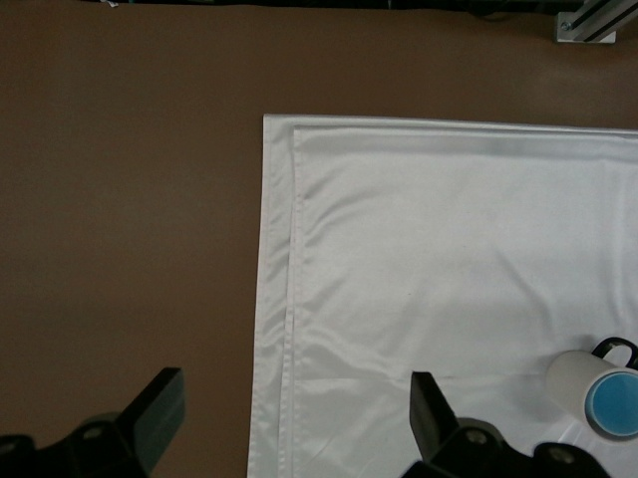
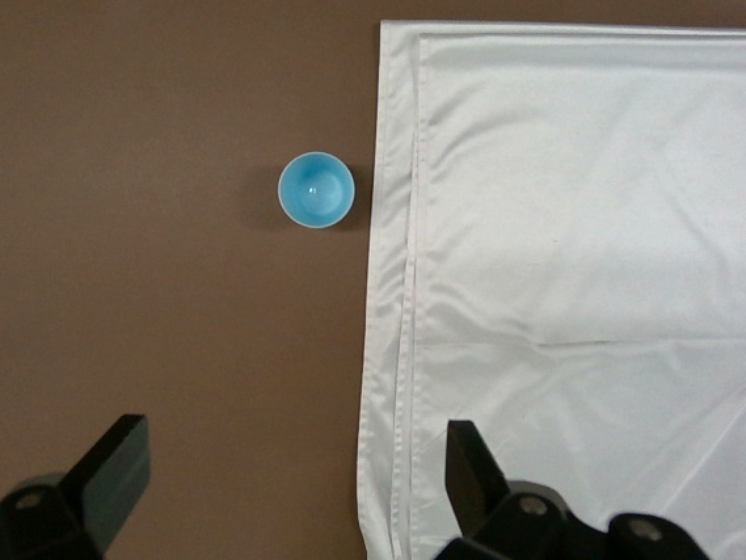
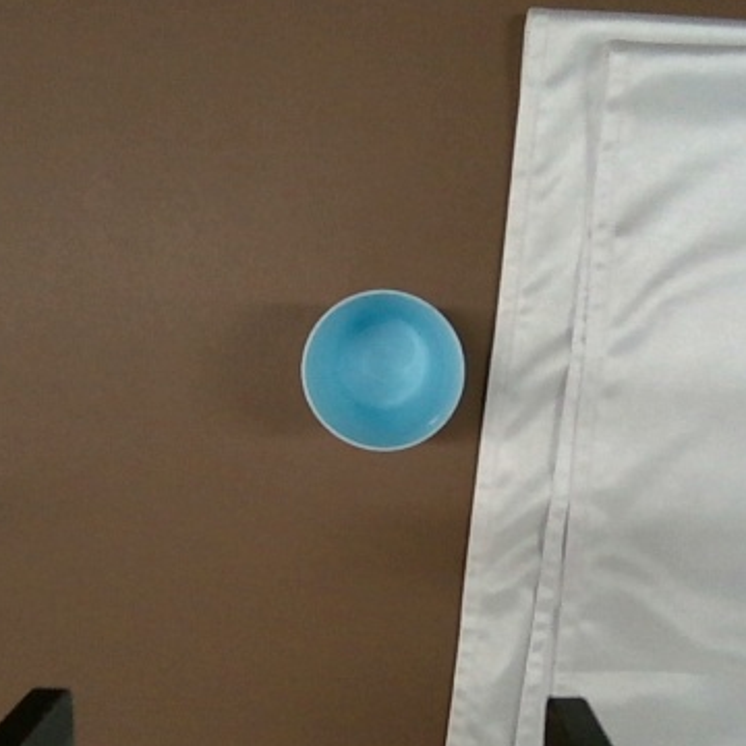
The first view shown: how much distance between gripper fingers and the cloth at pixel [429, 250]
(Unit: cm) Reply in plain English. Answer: The distance separating the cloth at pixel [429, 250] from the fingertips is 41.4cm.
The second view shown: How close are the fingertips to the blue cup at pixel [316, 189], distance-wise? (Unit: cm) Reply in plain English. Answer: The gap between the jaw tips and the blue cup at pixel [316, 189] is about 44.7cm.
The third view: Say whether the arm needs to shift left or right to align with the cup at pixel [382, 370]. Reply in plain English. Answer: The side of the gripper that the cup at pixel [382, 370] is on is the right.
